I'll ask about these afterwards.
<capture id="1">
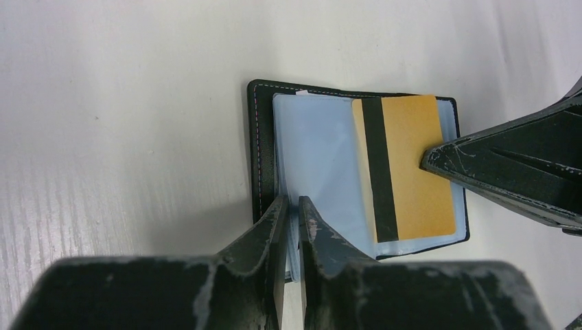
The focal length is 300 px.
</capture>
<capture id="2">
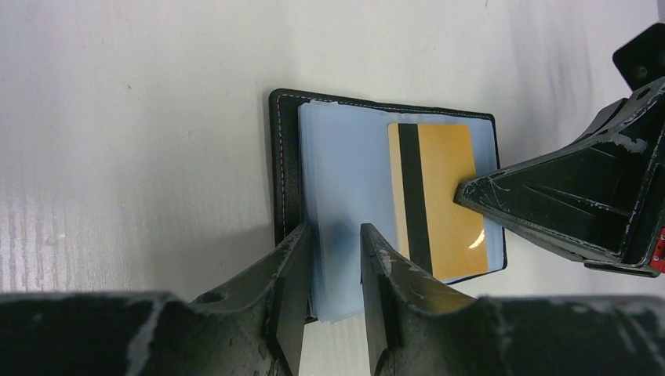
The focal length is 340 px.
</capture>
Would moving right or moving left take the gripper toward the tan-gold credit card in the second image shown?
right
